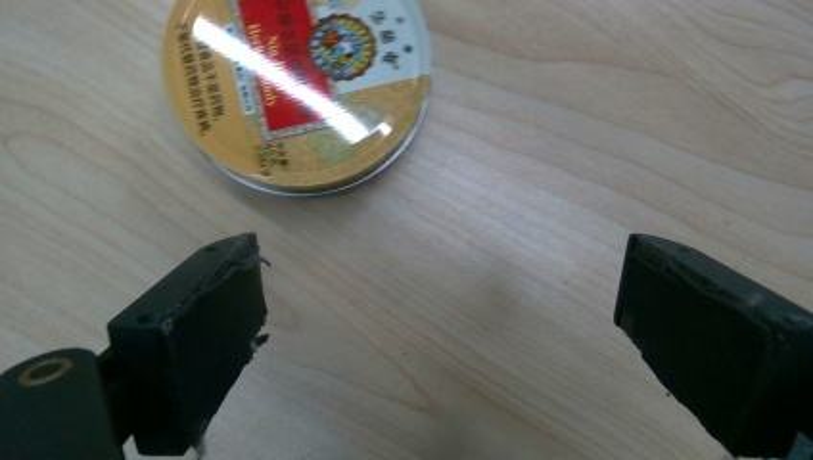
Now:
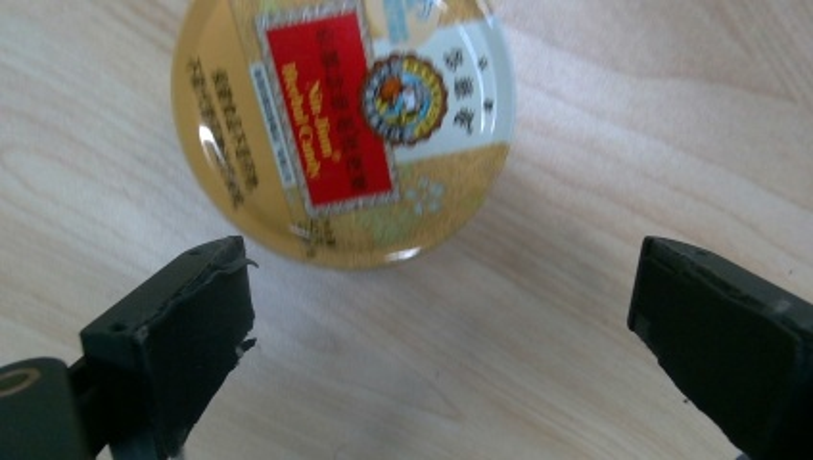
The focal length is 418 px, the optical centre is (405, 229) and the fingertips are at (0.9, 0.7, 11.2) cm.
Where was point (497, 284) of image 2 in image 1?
[451, 245]
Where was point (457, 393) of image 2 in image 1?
[427, 375]
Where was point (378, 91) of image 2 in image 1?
[321, 41]
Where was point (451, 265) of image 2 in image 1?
[404, 227]
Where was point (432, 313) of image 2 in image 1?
[391, 279]
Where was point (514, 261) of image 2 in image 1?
[462, 221]
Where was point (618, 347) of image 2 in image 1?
[586, 312]
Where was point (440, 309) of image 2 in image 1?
[398, 275]
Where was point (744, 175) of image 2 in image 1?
[650, 135]
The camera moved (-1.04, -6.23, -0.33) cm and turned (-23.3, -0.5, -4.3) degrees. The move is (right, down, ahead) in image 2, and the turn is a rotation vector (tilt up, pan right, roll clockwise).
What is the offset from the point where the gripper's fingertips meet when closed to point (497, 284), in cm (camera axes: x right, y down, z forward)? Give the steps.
Same point in image 1: (451, 245)
Lens distortion: small
Corrected for the turn = (451, 245) rotated by (23.3, 0.5, 4.3) degrees = (463, 72)
Shift in y = 72 - 284 = -212 px
Pixels from centre = 72 - 229 = -157 px
Depth = (focal length × move down - pixels from centre × move ahead) / shift = (418 × (-6.23) - (-157) × (-0.33)) / (-212) = (-2604.14 - 51.81) / (-212) = -2655.95 / (-212) = 12.5 cm
Right of the camera = (x - centre x) × depth / focal length = (497 - 405) × 12.5 / 418 = 2.8 cm
Down from the camera = (y - centre y) × depth / focal length = (284 - 229) × 12.5 / 418 = 1.6 cm
From the fingertips = (right, down, depth) - fingertips = (2.8, 1.6, 12.5) - (0.9, 0.7, 11.2) = (1.9, 0.9, 1.3) cm
Between the fingers? maybe
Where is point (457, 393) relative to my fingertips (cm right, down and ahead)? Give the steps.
Same point in image 1: (427, 375)
Lens distortion: small
Corrected for the turn = (427, 375) rotated by (23.3, 0.5, 4.3) degrees = (425, 201)
Shift in y = 201 - 393 = -192 px
Pixels from centre = 201 - 229 = -28 px
Depth = (focal length × move down - pixels from centre × move ahead) / shift = (418 × (-6.23) - (-28) × (-0.33)) / (-192) = (-2604.14 - 9.24) / (-192) = -2613.38 / (-192) = 13.6 cm
Right of the camera = (x - centre x) × depth / focal length = (457 - 405) × 13.6 / 418 = 1.7 cm
Down from the camera = (y - centre y) × depth / focal length = (393 - 229) × 13.6 / 418 = 5.3 cm
From the fingertips = (right, down, depth) - fingertips = (1.7, 5.3, 13.6) - (0.9, 0.7, 11.2) = (0.8, 4.6, 2.4) cm
Between the fingers? no
